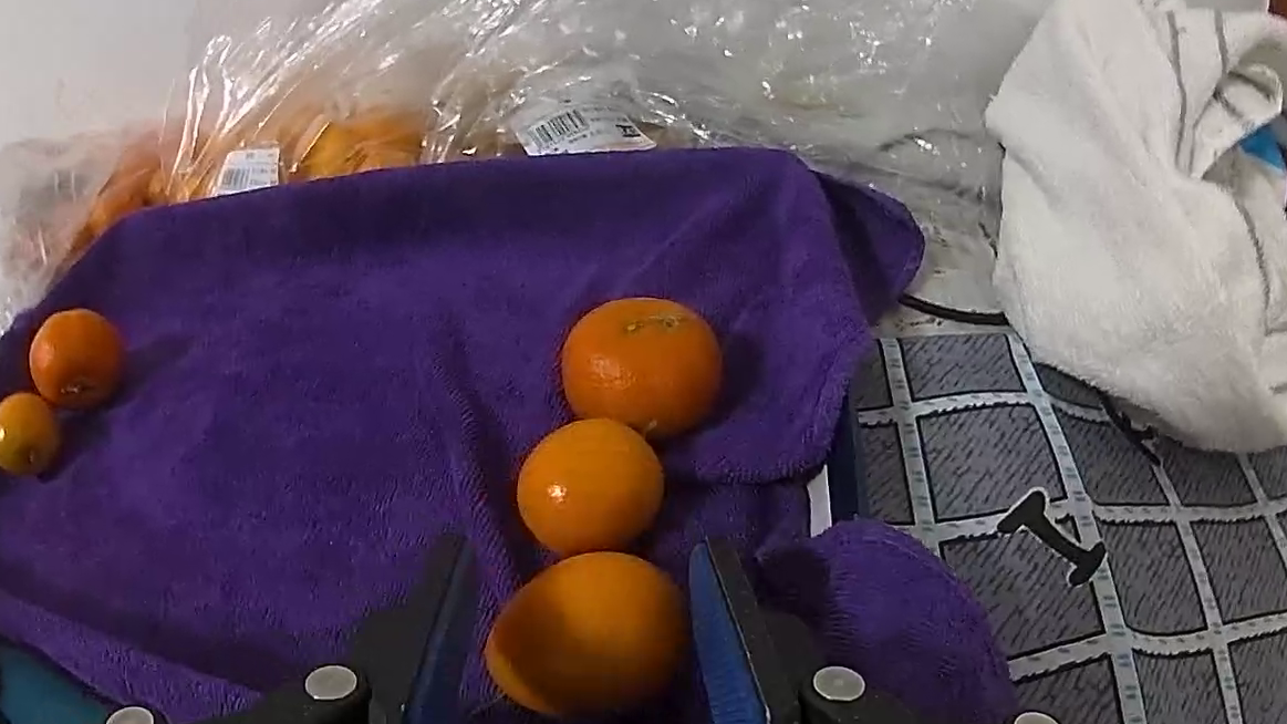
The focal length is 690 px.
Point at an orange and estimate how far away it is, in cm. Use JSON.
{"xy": [643, 363], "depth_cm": 16.8}
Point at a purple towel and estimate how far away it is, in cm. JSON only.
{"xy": [342, 383], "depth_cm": 22.1}
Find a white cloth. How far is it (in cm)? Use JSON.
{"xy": [1153, 269], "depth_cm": 13.3}
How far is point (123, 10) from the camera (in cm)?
33.9
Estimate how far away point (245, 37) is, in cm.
32.9
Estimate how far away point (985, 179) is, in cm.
24.9
